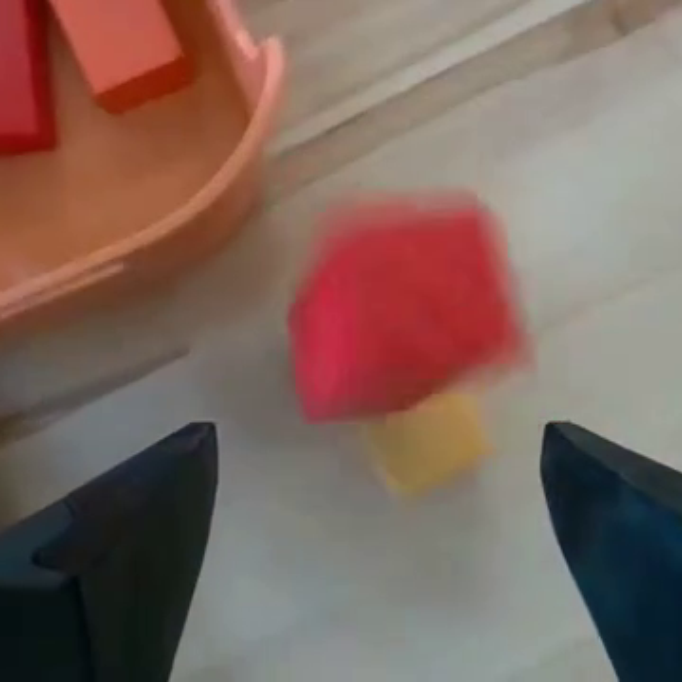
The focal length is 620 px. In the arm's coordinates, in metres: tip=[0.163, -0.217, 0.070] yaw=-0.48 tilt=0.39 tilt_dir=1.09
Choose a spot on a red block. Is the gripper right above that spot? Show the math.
Red block: at (404, 302)
Where the gripper would land: (363, 417)
Offset right in the image ~ 0.002 m
Offset up in the image ~ 0.026 m
Image right, in the arm's axes = (cos(yaw), sin(yaw)) = (cos(-0.48), sin(-0.48)) = (0.887, -0.462)
Image up, in the arm's axes = (-sin(yaw), cos(yaw)) = (0.462, 0.887)
Move = offset right * image right + offset up * image up = 0.002 * (0.887, -0.462) + 0.026 * (0.462, 0.887) = (0.014, 0.022) m
Goal = tip + move = (0.163, -0.217) + (0.014, 0.022) = (0.177, -0.195) m
Distance to move = sqrt(0.014**2 + 0.022**2) = 0.026 m
Lined up (within 0.02 m)? 0.026 >= 0.02, so no
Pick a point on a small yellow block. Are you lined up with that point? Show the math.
Small yellow block: at (425, 446)
Where the gripper would land: (363, 417)
Offset right in the image ~ 0.018 m
Offset up in the image ~ -0.009 m
Image right, in the arm's axes = (cos(yaw), sin(yaw)) = (cos(-0.48), sin(-0.48)) = (0.887, -0.462)
Image up, in the arm's axes = (-sin(yaw), cos(yaw)) = (0.462, 0.887)
Move = offset right * image right + offset up * image up = 0.018 * (0.887, -0.462) + (-0.009) * (0.462, 0.887) = (0.012, -0.016) m
Goal = tip + move = (0.163, -0.217) + (0.012, -0.016) = (0.175, -0.233) m
Distance to move = sqrt(0.012**2 + (-0.016)**2) = 0.02000 m
Lined up (within 0.02 m)? 0.02000 >= 0.02, so no
